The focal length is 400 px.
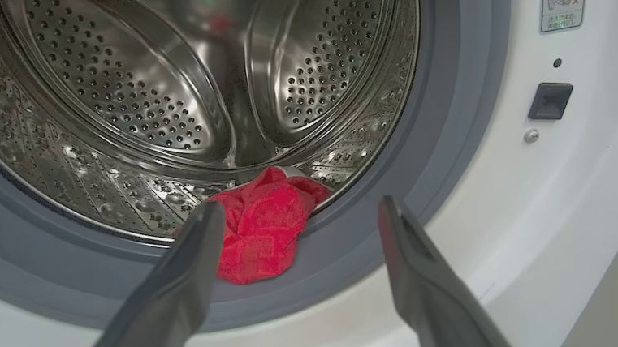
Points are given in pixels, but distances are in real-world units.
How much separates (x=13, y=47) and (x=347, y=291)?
0.507 metres

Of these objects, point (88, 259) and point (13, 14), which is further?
point (13, 14)

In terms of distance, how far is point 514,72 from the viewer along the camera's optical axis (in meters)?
0.211

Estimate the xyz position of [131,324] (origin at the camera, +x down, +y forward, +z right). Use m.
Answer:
(0.026, 0.069, -0.031)

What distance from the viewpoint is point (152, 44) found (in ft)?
1.678

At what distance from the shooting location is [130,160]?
575mm

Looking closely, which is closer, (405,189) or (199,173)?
(405,189)

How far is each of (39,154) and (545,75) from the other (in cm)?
50.1

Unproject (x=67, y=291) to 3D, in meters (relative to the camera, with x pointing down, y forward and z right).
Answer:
(0.071, 0.237, -0.144)

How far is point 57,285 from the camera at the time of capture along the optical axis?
0.234m

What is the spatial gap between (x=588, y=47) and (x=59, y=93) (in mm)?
586

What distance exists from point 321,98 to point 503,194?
0.365 m

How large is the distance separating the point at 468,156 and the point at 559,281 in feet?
0.445

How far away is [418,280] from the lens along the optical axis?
0.080 meters

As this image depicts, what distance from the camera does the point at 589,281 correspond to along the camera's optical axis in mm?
290

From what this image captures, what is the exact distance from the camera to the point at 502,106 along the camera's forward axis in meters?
0.222

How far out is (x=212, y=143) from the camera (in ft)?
1.946

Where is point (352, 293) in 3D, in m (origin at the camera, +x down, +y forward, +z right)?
(0.084, 0.278, 0.031)

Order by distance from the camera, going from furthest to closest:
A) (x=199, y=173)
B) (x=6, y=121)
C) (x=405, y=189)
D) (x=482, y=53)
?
(x=199, y=173) > (x=6, y=121) > (x=405, y=189) > (x=482, y=53)

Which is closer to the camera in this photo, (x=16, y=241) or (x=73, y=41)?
(x=16, y=241)

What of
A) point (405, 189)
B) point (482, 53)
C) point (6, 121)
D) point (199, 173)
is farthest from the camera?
point (199, 173)

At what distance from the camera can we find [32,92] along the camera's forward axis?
0.493 metres

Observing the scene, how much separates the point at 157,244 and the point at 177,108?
0.963ft
